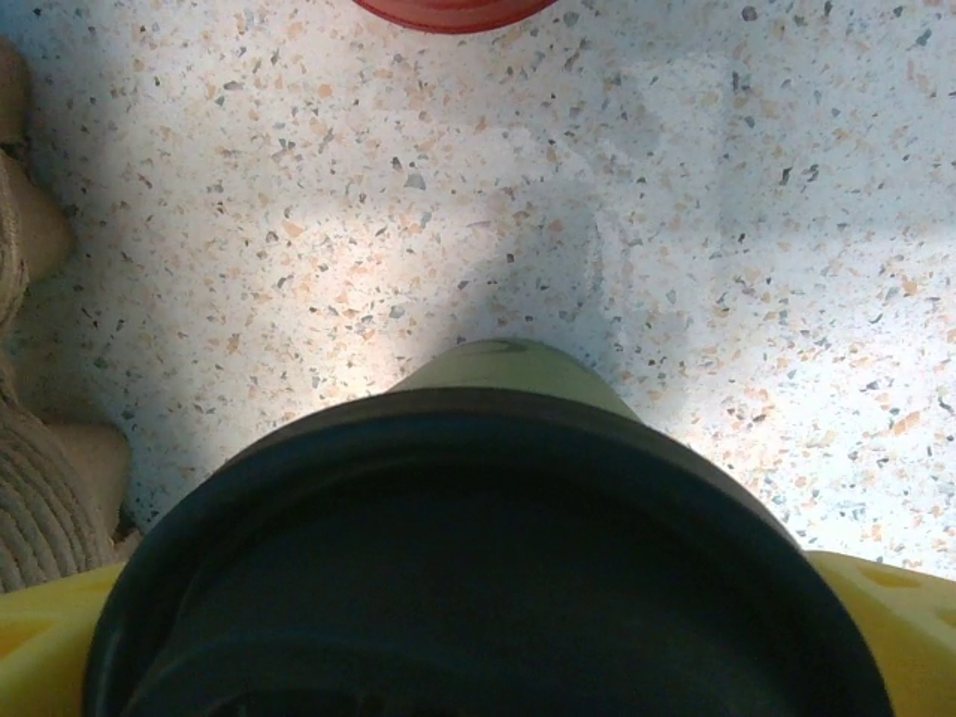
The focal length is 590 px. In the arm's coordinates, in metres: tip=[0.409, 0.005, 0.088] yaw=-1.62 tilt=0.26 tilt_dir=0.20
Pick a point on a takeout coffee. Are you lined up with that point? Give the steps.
Takeout coffee: at (478, 554)
Going straight down, the gripper lands at: (505, 429)
Offset right in the image ≈ 0.002 m
Offset up in the image ≈ 0.025 m (measured in the arm's xy plane; from this camera angle, the point appears below the landing spot)
Image right, in the arm's axes = (cos(yaw), sin(yaw)) = (cos(-1.62), sin(-1.62)) = (-0.049, -0.999)
Image up, in the arm's axes = (-sin(yaw), cos(yaw)) = (0.999, -0.049)
Move = offset right × image right + offset up × image up = 0.002 × (-0.049, -0.999) + 0.025 × (0.999, -0.049) = (0.025, -0.003) m
Target = tip + move = (0.409, 0.005) + (0.025, -0.003) = (0.434, 0.002) m
Length of the move = √(0.025² + (-0.003)²) = 0.025 m
Lined up (within 0.02 m)? 0.025 ≥ 0.02, so no
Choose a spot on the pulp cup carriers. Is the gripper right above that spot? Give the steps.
Pulp cup carriers: at (30, 450)
Going straight down, the gripper lands at: (505, 429)
Offset right in the image ≈ -0.104 m
Offset up in the image ≈ 0.009 m (measured in the arm's xy plane; from this camera angle, the point appears below the landing spot)
Image right, in the arm's axes = (cos(yaw), sin(yaw)) = (cos(-1.62), sin(-1.62)) = (-0.049, -0.999)
Image up, in the arm's axes = (-sin(yaw), cos(yaw)) = (0.999, -0.049)
Move = offset right × image right + offset up × image up = -0.104 × (-0.049, -0.999) + 0.009 × (0.999, -0.049) = (0.014, 0.103) m
Target = tip + move = (0.409, 0.005) + (0.014, 0.103) = (0.423, 0.108) m
Length of the move = √(0.014² + 0.103²) = 0.104 m
Lined up (within 0.02 m)? 0.104 ≥ 0.02, so no
